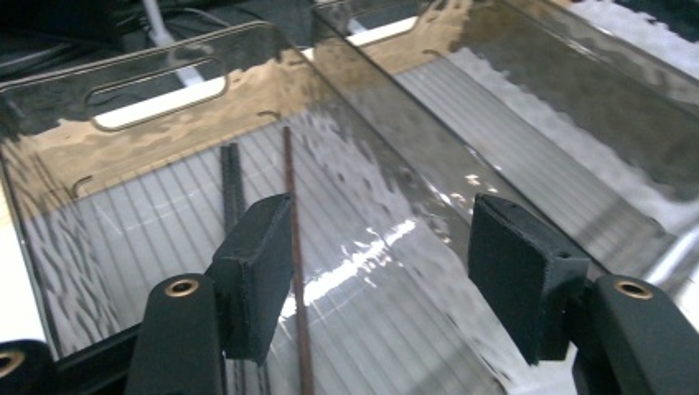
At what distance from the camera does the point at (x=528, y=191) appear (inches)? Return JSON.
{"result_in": 10.7}

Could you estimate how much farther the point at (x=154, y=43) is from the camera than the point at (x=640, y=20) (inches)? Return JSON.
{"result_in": 39.7}

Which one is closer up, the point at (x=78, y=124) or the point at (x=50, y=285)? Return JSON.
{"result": "point at (x=50, y=285)"}

